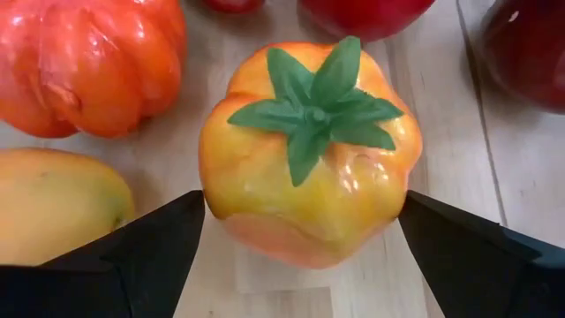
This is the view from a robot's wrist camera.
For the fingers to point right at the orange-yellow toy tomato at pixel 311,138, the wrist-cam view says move up.
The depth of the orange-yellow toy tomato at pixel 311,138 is 0.08 meters.
